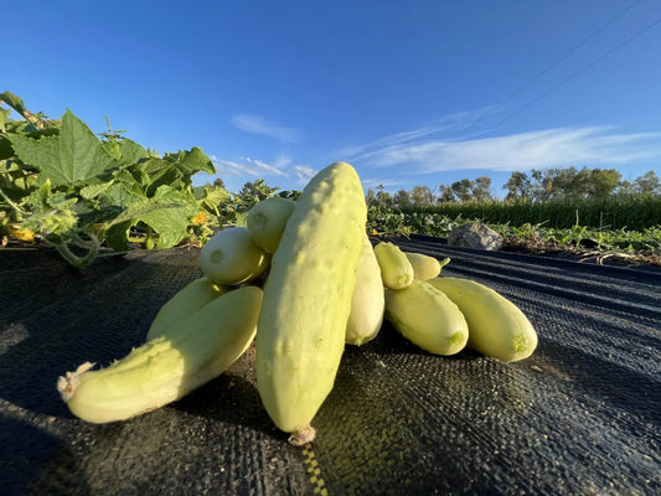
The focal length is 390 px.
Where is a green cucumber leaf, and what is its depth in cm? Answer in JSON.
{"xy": [66, 153], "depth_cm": 45.8}
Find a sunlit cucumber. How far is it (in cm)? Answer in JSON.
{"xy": [310, 299], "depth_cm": 25.1}
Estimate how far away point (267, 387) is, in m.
0.240
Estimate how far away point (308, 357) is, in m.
0.241
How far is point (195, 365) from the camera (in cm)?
27.0
